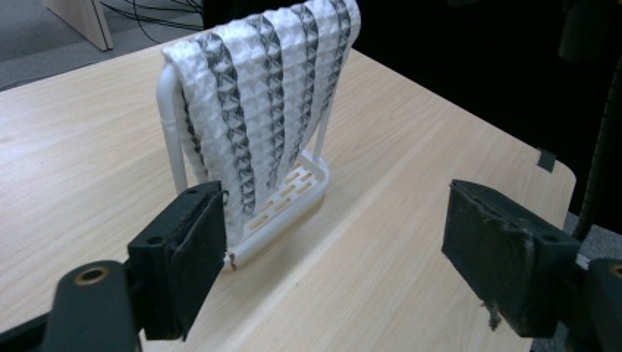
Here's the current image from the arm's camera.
Give a pixel on the towel, and its distance along the optical axis in cm.
=> <257, 96>, 17 cm
Estimate the distance from the camera to pixel <316, 187>.
=> It's about 33 cm away.
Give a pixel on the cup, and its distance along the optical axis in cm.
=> No cup in view, so I can't say.
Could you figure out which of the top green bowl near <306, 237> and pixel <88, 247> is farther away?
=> I can't see the top green bowl here.
